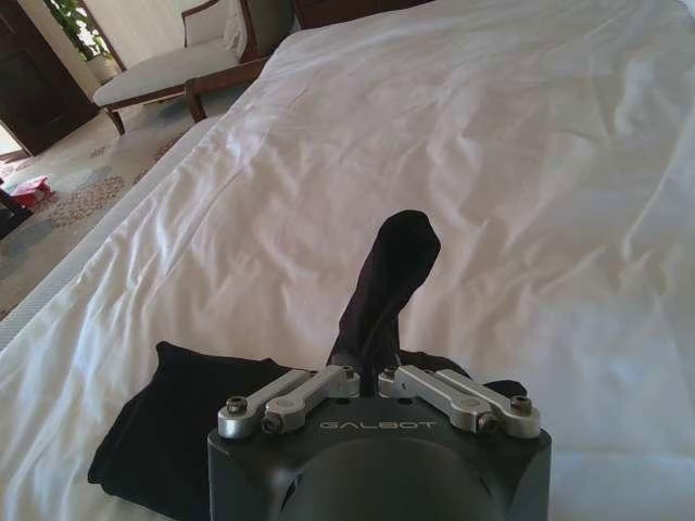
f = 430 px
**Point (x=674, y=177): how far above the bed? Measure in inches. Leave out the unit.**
0.0

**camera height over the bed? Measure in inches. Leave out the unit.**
14.4

